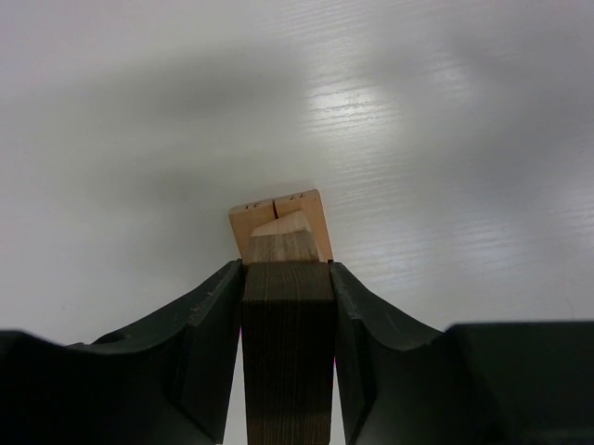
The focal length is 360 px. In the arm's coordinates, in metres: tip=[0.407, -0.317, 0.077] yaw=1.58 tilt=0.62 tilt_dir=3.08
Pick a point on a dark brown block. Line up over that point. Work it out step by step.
Dark brown block: pixel (290, 303)
Going straight down, the gripper lands at: (284, 268)
Error right in the image: about 0.001 m
Error up in the image: about 0.005 m (measured in the arm's xy plane; from this camera angle, the point appears below the landing spot)
Image right, in the arm's axes = (cos(yaw), sin(yaw)) = (cos(1.58), sin(1.58)) = (-0.009, 1.000)
Image up, in the arm's axes = (-sin(yaw), cos(yaw)) = (-1.000, -0.009)
Move = error right * image right + error up * image up = 0.001 * (-0.009, 1.000) + 0.005 * (-1.000, -0.009) = (-0.005, 0.001) m
Target = tip + move = (0.407, -0.317) + (-0.005, 0.001) = (0.402, -0.316) m
Distance to move = sqrt((-0.005)^2 + 0.001^2) = 0.005 m
Already lined up (within 0.02 m)? 0.005 < 0.02, so yes
